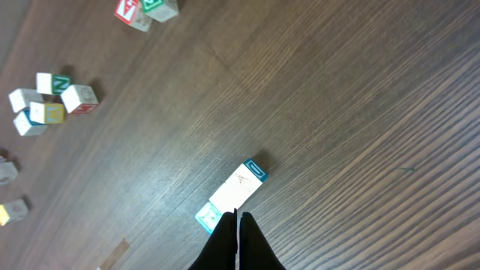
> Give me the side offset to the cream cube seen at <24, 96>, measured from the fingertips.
0.334 m left, approximately.
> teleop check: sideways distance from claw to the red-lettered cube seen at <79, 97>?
0.220 m left or so.
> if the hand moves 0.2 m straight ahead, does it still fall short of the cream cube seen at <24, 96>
yes
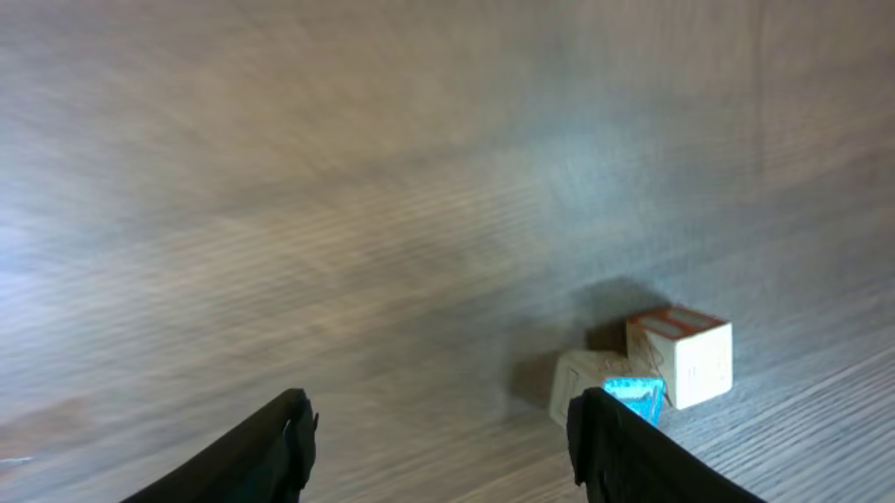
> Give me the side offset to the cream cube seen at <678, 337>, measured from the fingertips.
0.091 m right, approximately.
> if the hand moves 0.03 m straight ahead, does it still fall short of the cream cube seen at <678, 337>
yes
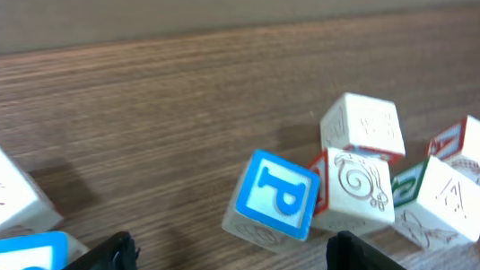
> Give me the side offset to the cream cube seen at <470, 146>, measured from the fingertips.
0.126 m right, approximately.
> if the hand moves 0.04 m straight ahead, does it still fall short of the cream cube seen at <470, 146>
yes
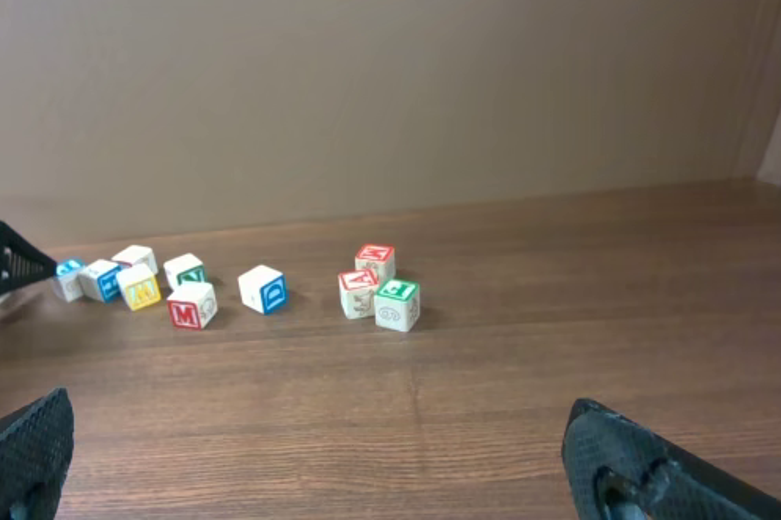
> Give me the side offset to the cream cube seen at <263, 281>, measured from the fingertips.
0.052 m left, approximately.
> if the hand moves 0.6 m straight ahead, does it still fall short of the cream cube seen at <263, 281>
no
